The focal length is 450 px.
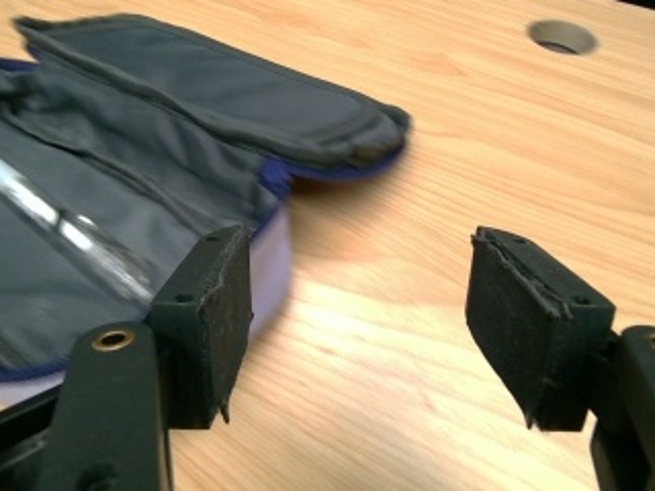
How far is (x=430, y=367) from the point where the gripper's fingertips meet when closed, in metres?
0.08

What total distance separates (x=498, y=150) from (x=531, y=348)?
191 mm

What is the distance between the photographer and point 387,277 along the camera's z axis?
7.64 inches

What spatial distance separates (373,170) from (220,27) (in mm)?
199

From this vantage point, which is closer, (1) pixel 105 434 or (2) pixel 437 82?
(1) pixel 105 434

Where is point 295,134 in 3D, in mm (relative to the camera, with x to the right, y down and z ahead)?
(-13, -47, 189)

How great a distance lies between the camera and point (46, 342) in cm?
15.7

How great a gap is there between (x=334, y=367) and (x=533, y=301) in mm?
103

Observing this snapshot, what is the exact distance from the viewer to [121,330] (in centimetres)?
7.0

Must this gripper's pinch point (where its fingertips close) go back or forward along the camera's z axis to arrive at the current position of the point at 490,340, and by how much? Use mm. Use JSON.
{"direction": "back", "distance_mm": 18}

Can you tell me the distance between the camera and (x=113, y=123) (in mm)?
217

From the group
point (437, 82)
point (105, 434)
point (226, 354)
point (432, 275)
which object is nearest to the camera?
point (105, 434)

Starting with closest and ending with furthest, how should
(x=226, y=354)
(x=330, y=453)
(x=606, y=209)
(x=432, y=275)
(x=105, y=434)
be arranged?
1. (x=105, y=434)
2. (x=226, y=354)
3. (x=330, y=453)
4. (x=432, y=275)
5. (x=606, y=209)

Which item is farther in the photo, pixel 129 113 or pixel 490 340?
pixel 129 113

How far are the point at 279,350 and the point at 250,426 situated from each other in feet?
0.10

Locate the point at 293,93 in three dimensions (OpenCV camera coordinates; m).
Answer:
(-0.018, -0.080, 0.232)

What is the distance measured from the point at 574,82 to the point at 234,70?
8.55 inches

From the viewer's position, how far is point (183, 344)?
0.235 feet

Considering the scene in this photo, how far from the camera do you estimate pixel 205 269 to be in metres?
0.08

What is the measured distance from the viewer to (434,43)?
312 mm

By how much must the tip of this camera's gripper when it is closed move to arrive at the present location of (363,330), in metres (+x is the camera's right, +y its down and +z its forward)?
(0.006, 0.028, 0.066)

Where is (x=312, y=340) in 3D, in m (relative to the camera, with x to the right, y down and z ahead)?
(-0.006, 0.037, 0.175)

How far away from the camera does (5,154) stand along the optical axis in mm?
223

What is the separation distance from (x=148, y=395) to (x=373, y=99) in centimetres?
22.8

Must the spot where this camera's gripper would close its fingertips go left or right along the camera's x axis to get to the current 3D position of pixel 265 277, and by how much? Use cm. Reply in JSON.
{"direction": "left", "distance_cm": 3.1}

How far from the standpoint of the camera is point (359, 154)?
0.616 ft

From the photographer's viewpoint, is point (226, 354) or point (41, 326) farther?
point (41, 326)
